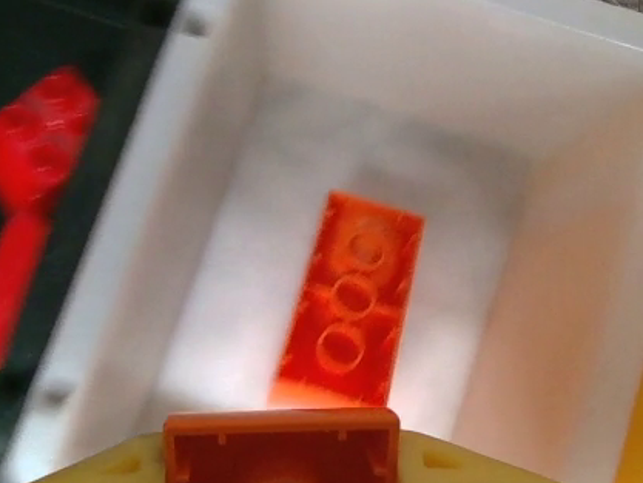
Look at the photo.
I want to know how far the orange brick at pixel (282, 472) is from the camera. Report lengths in metres. Answer in a sentence. Looking through the camera, the orange brick at pixel (282, 472) is about 0.078 metres away.
What is the distance between the camera and the point at (105, 17), in metres? Answer in a sentence. Seen from the camera, the point at (105, 17) lies at a depth of 0.207 metres.
In three-dimensional space, how far apart are the orange brick at pixel (282, 472) and the point at (275, 455), in metres? Answer in a sentence. The distance from the orange brick at pixel (282, 472) to the point at (275, 455) is 0.002 metres.
Could you check which is nearer to the camera, the point at (441, 165) or the point at (571, 409)? Answer in a sentence. Out of the point at (441, 165) and the point at (571, 409), closest to the camera is the point at (571, 409).
I need to know: is the point at (512, 417) nearer the camera than the point at (319, 77) is? Yes
Let me know the depth of the point at (275, 455). Report lengths in metres. Answer in a sentence. The point at (275, 455) sits 0.078 metres from the camera.
How far does the point at (484, 372) lie from the point of view of this shot, in metres? Answer in a sentence. Seen from the camera, the point at (484, 372) lies at a depth of 0.193 metres.
